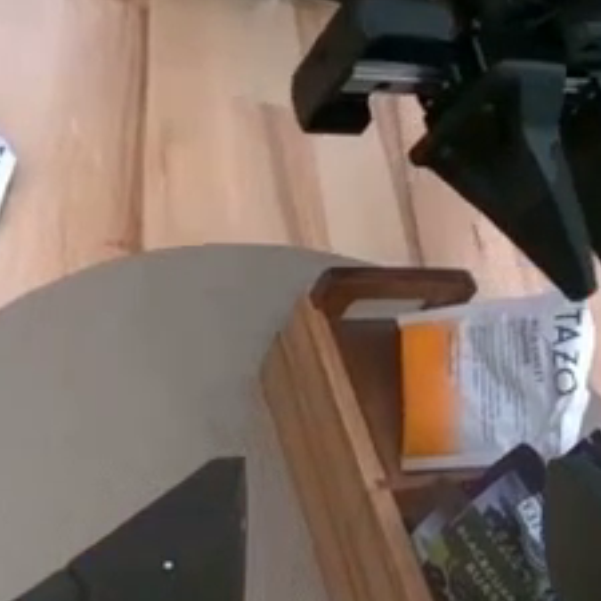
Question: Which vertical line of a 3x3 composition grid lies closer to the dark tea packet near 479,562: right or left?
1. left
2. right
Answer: 2.

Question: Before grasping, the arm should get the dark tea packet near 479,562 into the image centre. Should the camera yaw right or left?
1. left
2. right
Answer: 2.

